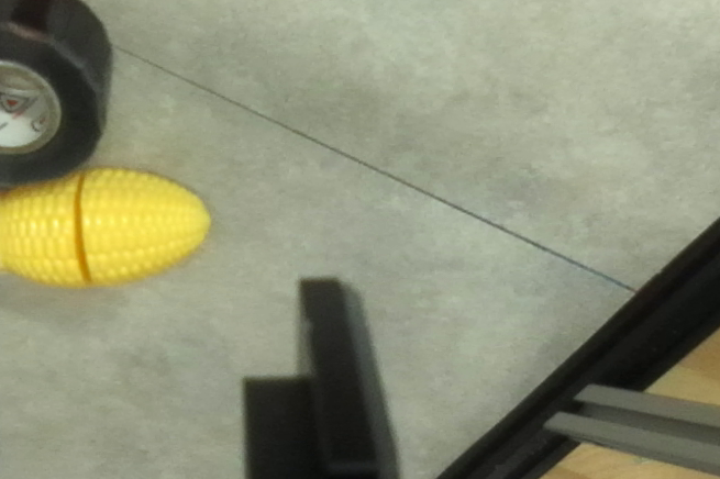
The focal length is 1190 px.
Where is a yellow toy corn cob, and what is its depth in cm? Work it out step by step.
Pixel: (101, 226)
Endpoints: (82, 173), (86, 285)
Apparent span = √((86 - 82)² + (285 - 173)²) = 112 px
Real span ≈ 3.6 cm
Depth = focal length × real span / apparent span = 1190 × 3.6 / 112 = 38.2 cm
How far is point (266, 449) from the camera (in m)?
0.13
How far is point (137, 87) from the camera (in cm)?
36.9
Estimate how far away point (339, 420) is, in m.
0.12
